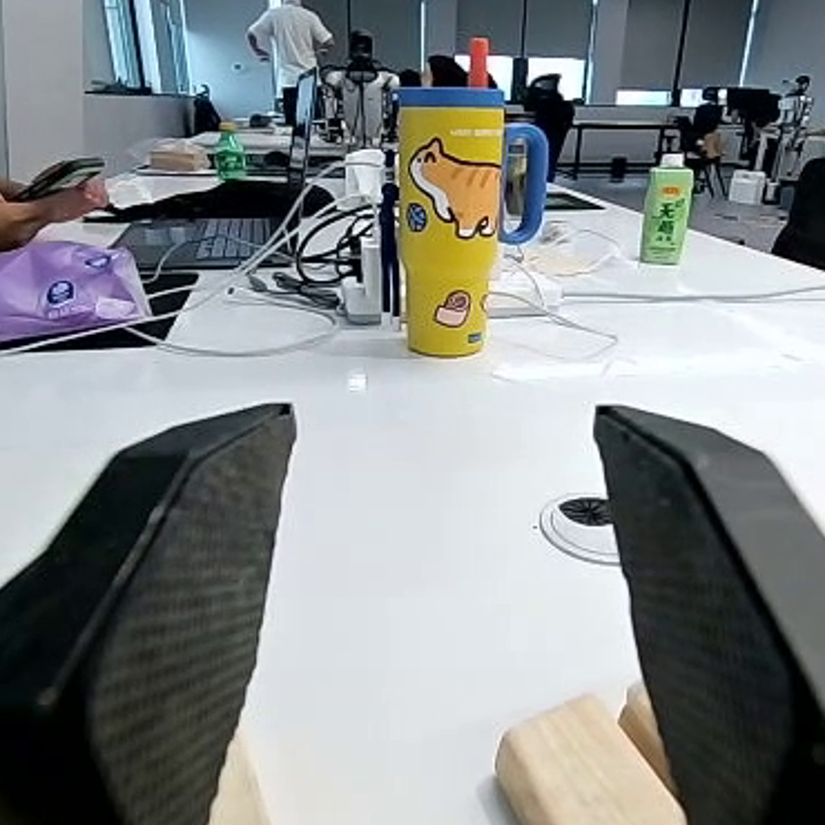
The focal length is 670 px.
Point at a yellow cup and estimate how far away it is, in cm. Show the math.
Position in the image: (458, 134)
Edge pixels: (472, 90), (472, 353)
Apparent span = 353 - 90 = 263 px
Actual span ≈ 20.6 cm
Distance = focal length · actual span / apparent span = 670 · 20.6 / 263 = 52.5 cm
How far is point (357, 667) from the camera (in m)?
0.248
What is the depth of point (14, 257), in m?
0.589
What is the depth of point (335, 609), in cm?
27.7
